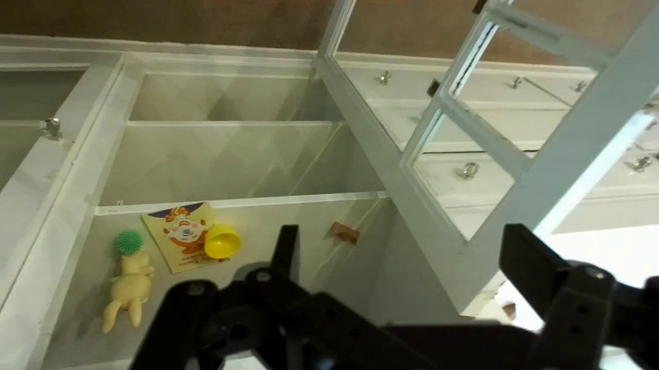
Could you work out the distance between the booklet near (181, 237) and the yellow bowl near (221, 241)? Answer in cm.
It comes to 7.0 cm.
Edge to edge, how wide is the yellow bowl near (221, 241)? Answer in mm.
That'd be about 58 mm.
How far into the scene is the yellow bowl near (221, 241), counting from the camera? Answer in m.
About 0.629 m from the camera.
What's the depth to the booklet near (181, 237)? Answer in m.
It's roughly 0.634 m from the lens.
